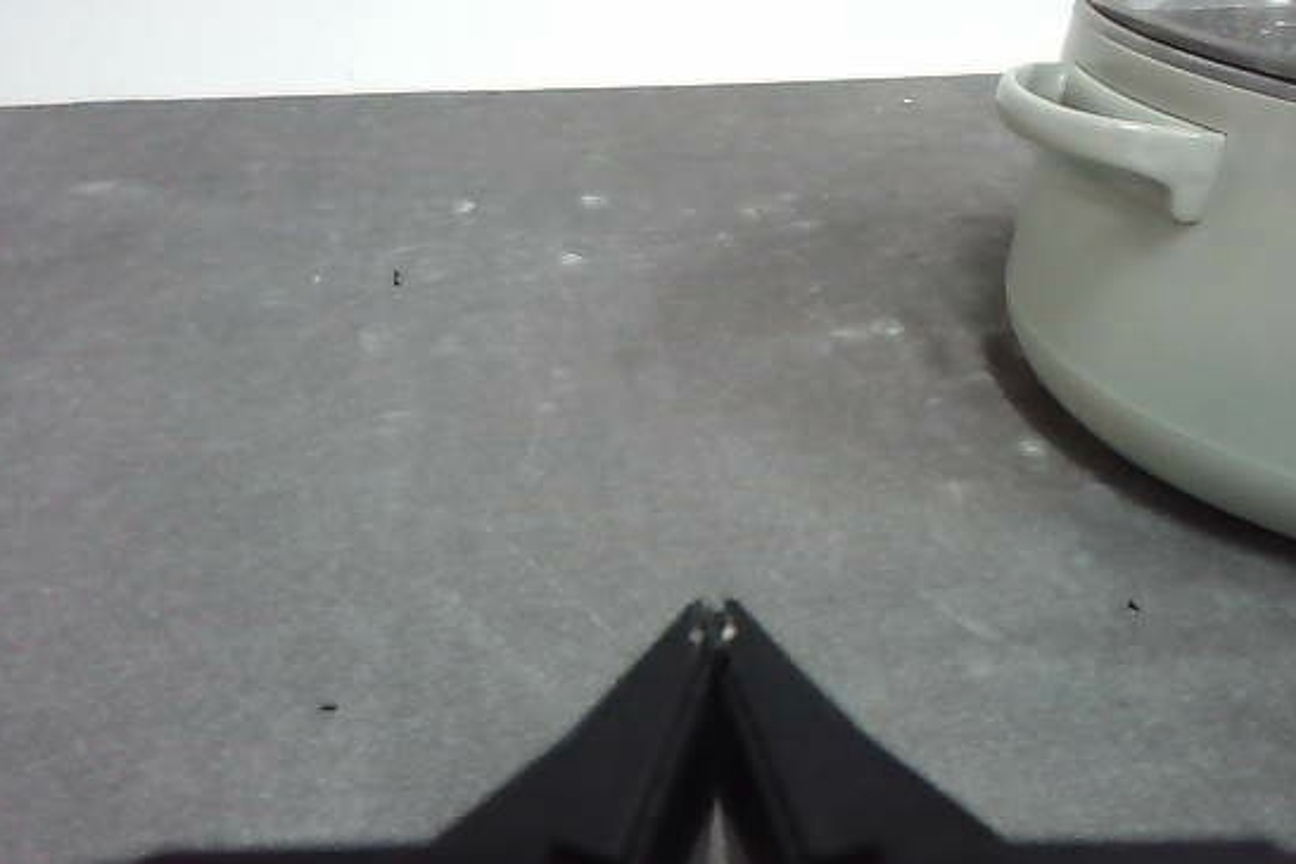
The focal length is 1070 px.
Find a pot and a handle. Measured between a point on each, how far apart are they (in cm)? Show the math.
Pot: at (1230, 269), depth ≈ 28.7 cm
Handle: at (1104, 131), depth ≈ 28.0 cm
Gap across the image ≈ 5.0 cm
Depth gap = 28.7 - 28.0 = 0.7 cm
Straight-line distance = √(gap across the image² + depth gap²) = √(5.0² + 0.7²) = 5.0 cm
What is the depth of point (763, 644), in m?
0.118
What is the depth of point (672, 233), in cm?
51.8
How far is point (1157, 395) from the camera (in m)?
0.317
